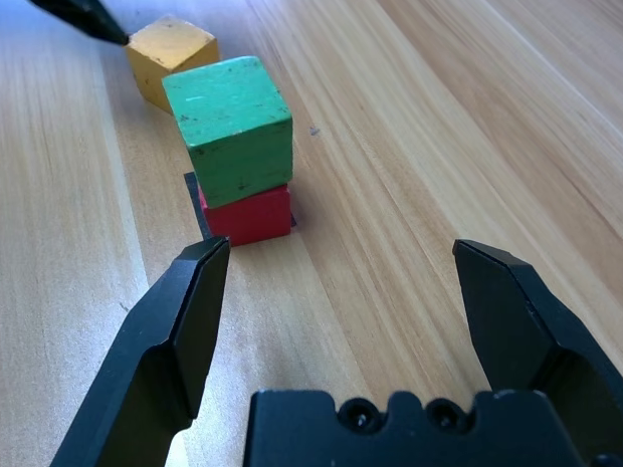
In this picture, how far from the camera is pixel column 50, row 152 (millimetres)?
It's about 229 millimetres away.
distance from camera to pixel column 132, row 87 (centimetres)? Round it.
That's 26 centimetres.
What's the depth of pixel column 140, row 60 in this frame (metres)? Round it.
Around 0.22 metres.
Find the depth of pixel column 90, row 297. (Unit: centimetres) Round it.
Roughly 19 centimetres from the viewpoint.
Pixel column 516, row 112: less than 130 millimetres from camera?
No
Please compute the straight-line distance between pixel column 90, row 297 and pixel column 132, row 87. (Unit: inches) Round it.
Around 6 inches, point to point.
